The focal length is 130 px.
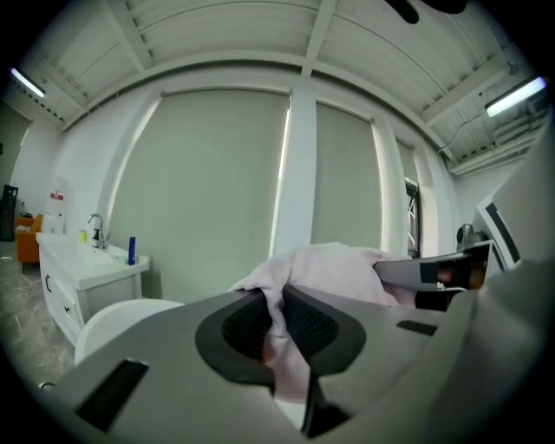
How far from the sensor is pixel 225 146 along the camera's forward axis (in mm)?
934

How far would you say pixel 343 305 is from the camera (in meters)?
0.065

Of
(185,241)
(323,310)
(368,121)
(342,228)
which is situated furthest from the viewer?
(368,121)

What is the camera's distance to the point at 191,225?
2.757ft

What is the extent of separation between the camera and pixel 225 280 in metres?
0.828

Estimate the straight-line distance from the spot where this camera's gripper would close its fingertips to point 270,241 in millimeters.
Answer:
799

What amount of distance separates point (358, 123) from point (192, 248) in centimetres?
203.1

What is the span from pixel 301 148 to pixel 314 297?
986 millimetres

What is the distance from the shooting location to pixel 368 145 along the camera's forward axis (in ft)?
3.694

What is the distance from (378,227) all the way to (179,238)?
164.2cm

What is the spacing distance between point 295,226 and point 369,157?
44.50 inches

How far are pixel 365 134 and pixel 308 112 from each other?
744 millimetres

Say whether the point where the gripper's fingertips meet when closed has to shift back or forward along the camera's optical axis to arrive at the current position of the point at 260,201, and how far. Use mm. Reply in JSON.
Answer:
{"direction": "forward", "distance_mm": 812}

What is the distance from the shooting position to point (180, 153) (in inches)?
34.83

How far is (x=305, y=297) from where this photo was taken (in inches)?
3.05

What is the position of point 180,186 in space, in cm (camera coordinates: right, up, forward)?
(-73.8, 27.3, 85.9)

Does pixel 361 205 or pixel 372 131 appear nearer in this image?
pixel 361 205

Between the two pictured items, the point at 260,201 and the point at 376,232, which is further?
the point at 376,232

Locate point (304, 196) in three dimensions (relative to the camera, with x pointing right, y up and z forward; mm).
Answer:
(177, 161, 823)

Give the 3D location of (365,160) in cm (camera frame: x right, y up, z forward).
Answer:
(87.3, 60.2, 109.2)

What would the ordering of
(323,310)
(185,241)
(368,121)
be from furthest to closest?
(368,121) > (185,241) > (323,310)

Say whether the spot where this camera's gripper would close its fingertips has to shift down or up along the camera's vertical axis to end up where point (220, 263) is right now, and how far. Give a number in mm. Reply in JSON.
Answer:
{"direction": "down", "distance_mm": 233}

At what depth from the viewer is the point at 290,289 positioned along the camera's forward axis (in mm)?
89

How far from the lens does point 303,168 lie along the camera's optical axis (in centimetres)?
84.6

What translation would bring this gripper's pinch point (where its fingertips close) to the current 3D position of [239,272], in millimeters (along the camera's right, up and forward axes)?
(-264, -298, 738)

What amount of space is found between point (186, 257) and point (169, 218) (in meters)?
0.320

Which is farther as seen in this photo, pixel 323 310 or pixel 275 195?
pixel 275 195
